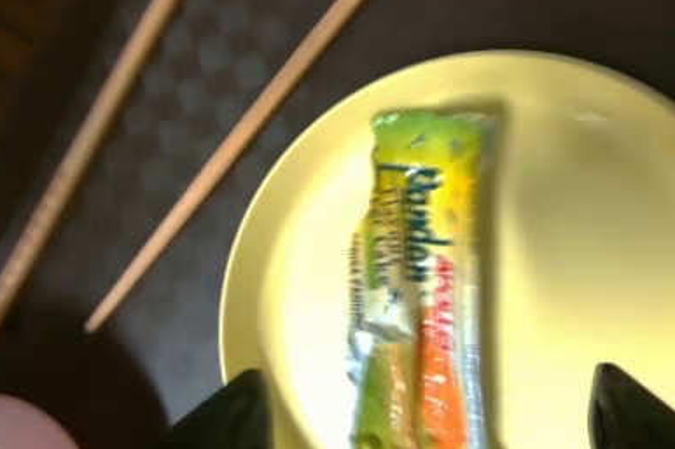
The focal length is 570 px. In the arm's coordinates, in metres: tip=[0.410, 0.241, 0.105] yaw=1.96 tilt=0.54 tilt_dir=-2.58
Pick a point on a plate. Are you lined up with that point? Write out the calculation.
Plate: pixel (640, 271)
Where the gripper would land: (450, 340)
Gap right in the picture ~ 0.065 m
Gap up in the picture ~ 0.024 m
Picture right, in the arm's axes = (cos(yaw), sin(yaw)) = (cos(1.96), sin(1.96)) = (-0.379, 0.925)
Picture up, in the arm's axes = (-sin(yaw), cos(yaw)) = (-0.925, -0.379)
Move = gap right * picture right + gap up * picture up = 0.065 * (-0.379, 0.925) + 0.024 * (-0.925, -0.379) = (-0.047, 0.051) m
Goal = tip + move = (0.410, 0.241) + (-0.047, 0.051) = (0.363, 0.292) m
Length of the move = sqrt((-0.047)**2 + 0.051**2) = 0.069 m
Lined up (within 0.02 m)? 0.069 >= 0.02, so no
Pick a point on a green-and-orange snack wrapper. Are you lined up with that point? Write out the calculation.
Green-and-orange snack wrapper: pixel (418, 441)
Where the gripper would land: (450, 340)
Gap right in the picture ~ -0.012 m
Gap up in the picture ~ -0.034 m
Picture right, in the arm's axes = (cos(yaw), sin(yaw)) = (cos(1.96), sin(1.96)) = (-0.379, 0.925)
Picture up, in the arm's axes = (-sin(yaw), cos(yaw)) = (-0.925, -0.379)
Move = gap right * picture right + gap up * picture up = -0.012 * (-0.379, 0.925) + (-0.034) * (-0.925, -0.379) = (0.036, 0.002) m
Goal = tip + move = (0.410, 0.241) + (0.036, 0.002) = (0.446, 0.243) m
Length of the move = sqrt(0.036**2 + 0.002**2) = 0.036 m
Lined up (within 0.02 m)? 0.036 >= 0.02, so no
